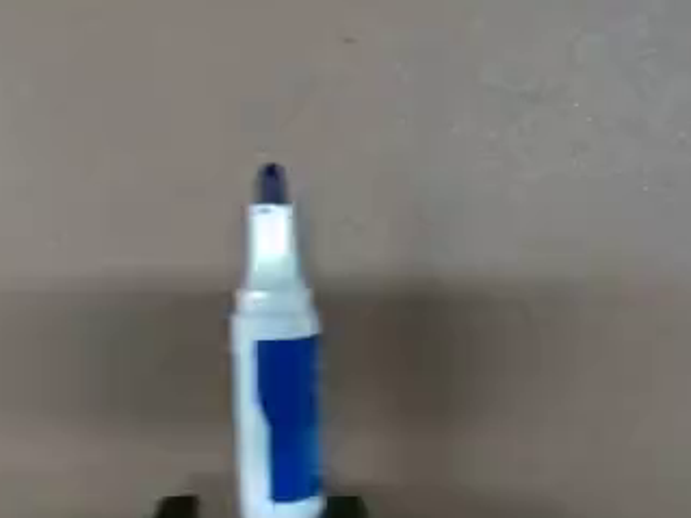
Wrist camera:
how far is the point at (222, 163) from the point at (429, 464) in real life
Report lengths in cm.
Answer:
7.6 cm.
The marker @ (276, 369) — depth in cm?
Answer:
15.4 cm.
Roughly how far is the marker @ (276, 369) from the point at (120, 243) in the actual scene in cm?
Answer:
5.2 cm.
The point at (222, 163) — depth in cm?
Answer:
17.8 cm.
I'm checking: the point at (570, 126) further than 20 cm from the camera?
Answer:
No.
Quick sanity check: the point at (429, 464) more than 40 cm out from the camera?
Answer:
No.
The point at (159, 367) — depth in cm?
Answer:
18.2 cm.
